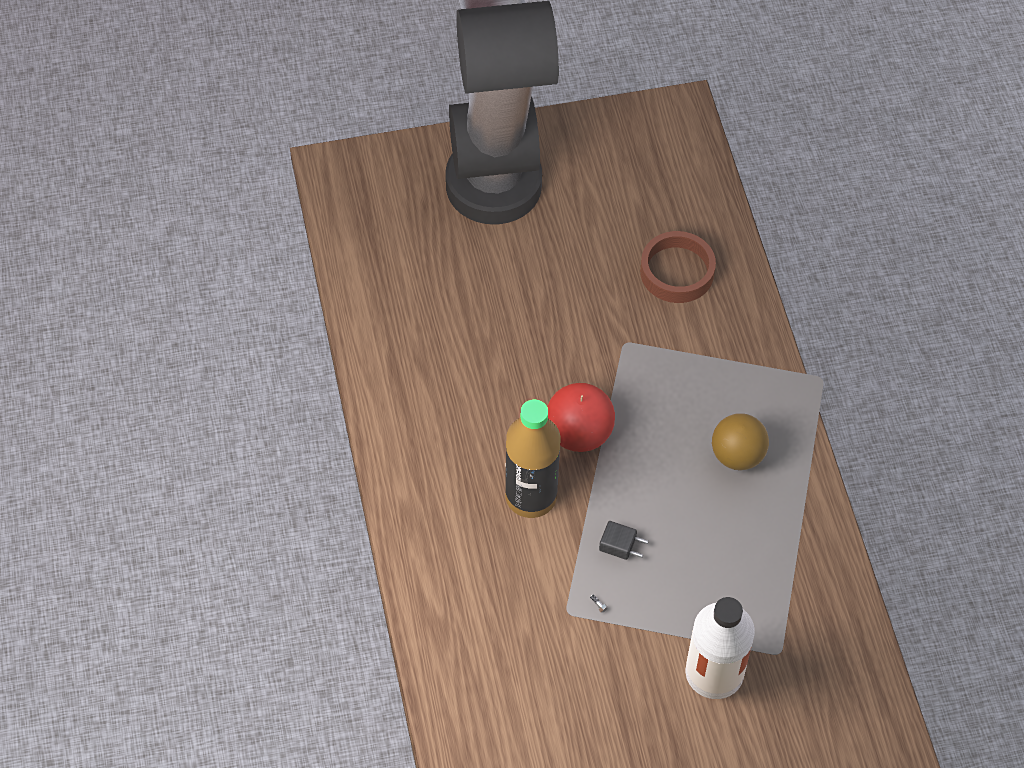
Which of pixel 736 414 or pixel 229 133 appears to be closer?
pixel 736 414

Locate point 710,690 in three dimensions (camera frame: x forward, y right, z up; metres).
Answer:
(2.372, 0.218, -0.337)

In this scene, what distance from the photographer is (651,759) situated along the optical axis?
7.714 feet

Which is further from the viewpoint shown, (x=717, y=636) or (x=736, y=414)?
(x=736, y=414)

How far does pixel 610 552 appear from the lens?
2.47 meters

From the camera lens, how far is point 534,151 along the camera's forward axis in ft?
8.64

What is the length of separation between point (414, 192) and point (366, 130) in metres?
0.98

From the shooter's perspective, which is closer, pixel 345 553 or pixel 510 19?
pixel 510 19

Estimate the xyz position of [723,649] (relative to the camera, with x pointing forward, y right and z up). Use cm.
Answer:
(229.1, 22.5, -28.2)

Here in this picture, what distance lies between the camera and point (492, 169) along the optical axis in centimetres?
264.7

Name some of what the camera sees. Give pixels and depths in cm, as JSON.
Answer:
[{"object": "plug", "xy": [619, 540], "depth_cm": 246.7}]

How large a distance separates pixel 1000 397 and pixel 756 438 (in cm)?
106.7

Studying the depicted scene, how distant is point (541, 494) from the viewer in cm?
246.1

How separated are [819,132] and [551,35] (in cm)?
146.2

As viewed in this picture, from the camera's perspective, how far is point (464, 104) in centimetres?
264.7

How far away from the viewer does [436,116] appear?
3.72 meters

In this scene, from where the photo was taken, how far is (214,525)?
3.30 m

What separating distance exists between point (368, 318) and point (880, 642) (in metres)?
0.73
